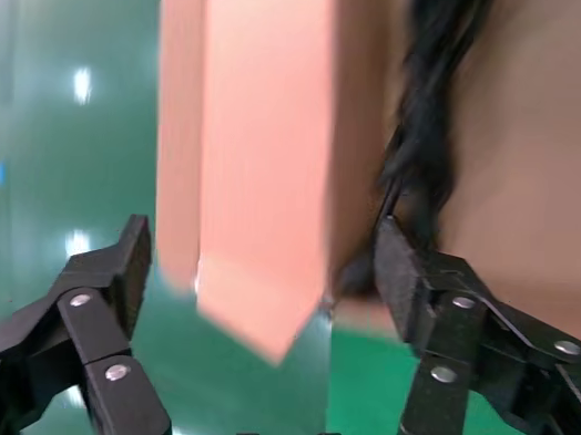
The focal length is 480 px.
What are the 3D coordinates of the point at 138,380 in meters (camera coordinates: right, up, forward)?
(-0.028, -0.030, 0.086)

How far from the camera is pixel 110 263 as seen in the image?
0.13 meters

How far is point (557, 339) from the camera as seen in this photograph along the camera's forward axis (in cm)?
11.1

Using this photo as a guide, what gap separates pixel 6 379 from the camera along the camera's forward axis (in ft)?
0.30

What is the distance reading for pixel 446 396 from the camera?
0.09 meters

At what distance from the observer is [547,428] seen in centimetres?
10.5

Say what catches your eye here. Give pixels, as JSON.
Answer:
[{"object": "lid", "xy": [263, 169]}]

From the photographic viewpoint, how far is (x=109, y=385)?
0.277ft

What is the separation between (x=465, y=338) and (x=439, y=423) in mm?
28

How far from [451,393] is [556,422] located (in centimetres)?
2.7

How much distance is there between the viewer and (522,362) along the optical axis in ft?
0.35

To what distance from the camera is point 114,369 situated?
88mm

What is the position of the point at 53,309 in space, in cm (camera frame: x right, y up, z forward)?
(-5.6, -2.2, 10.8)
